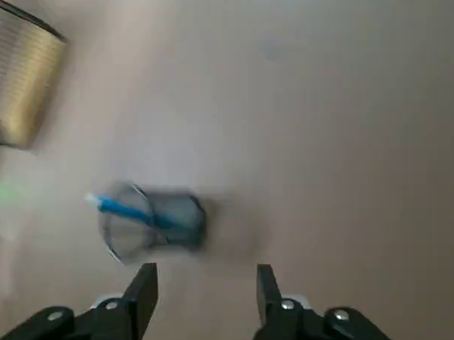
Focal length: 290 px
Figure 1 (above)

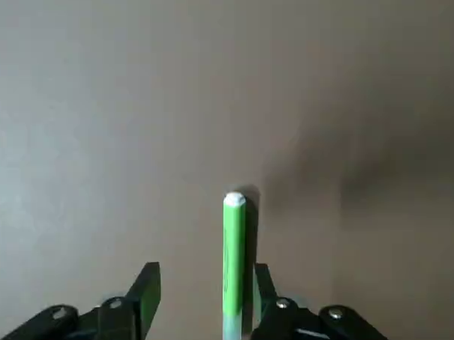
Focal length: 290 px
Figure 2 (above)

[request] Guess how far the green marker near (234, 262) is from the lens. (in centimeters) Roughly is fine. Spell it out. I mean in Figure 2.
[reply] twenty-one centimetres
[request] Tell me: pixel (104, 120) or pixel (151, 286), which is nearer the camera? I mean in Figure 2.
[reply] pixel (151, 286)
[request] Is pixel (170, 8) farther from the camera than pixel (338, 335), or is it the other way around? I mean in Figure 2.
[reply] pixel (170, 8)
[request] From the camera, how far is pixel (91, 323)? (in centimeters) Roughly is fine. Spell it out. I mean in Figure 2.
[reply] ten centimetres
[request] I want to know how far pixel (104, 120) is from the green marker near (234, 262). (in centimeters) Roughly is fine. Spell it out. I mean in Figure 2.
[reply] fourteen centimetres
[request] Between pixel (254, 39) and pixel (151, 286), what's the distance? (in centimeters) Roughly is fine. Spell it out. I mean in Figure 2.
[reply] fifteen centimetres
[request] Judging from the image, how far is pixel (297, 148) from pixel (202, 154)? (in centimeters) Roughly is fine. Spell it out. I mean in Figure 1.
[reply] thirteen centimetres
